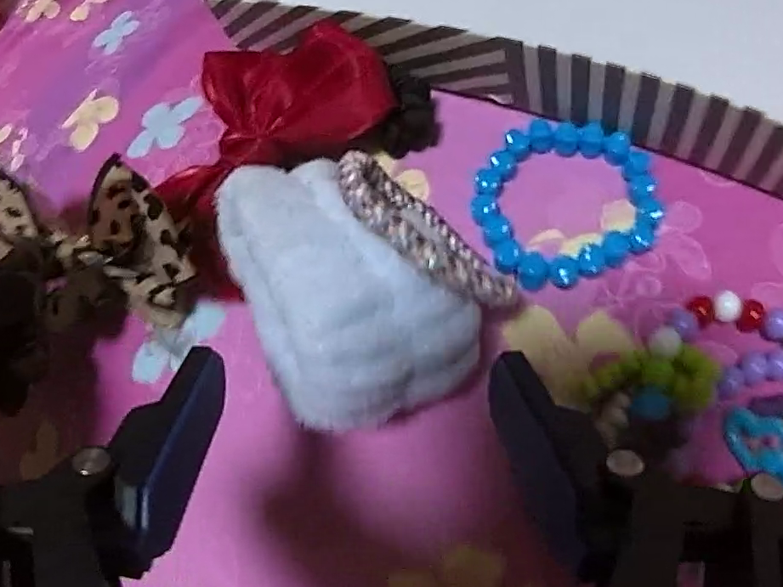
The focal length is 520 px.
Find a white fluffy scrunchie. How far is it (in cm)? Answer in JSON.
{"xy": [363, 339], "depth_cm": 11.5}
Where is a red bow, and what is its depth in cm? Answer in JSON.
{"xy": [301, 104], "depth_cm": 18.5}
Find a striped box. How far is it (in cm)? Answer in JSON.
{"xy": [731, 139], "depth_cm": 12.6}
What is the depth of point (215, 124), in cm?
23.0
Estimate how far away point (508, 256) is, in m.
0.151
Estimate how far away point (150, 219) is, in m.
0.165
